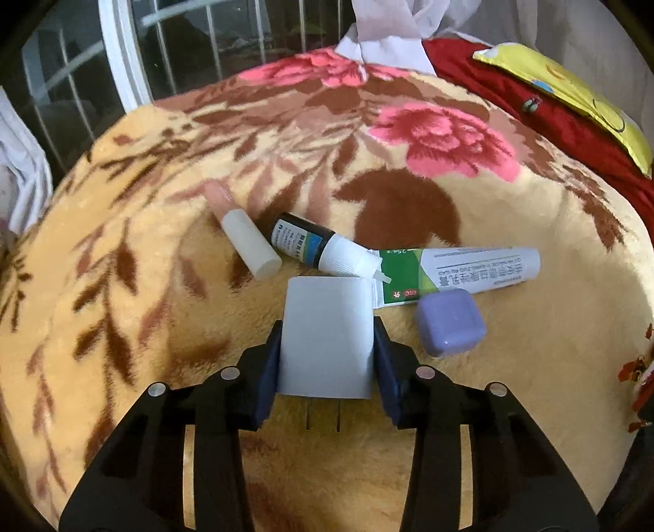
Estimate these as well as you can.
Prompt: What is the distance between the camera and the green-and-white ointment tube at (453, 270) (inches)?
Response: 5.1

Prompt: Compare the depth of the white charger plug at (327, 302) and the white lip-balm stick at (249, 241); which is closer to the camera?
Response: white charger plug

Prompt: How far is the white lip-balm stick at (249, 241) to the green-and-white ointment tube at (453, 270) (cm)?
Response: 11.5

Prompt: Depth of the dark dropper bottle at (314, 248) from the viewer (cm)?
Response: 13.1

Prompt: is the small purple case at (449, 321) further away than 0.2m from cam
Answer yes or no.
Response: No.

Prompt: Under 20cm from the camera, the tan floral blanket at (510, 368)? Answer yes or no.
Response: Yes.

